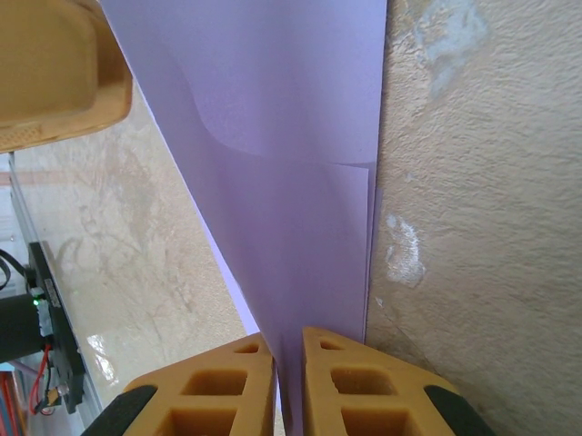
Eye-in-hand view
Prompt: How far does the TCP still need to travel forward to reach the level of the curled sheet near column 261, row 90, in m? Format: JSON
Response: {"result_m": 0.024}

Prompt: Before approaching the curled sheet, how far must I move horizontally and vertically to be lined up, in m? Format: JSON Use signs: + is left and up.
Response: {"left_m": 0.008, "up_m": 0.060}

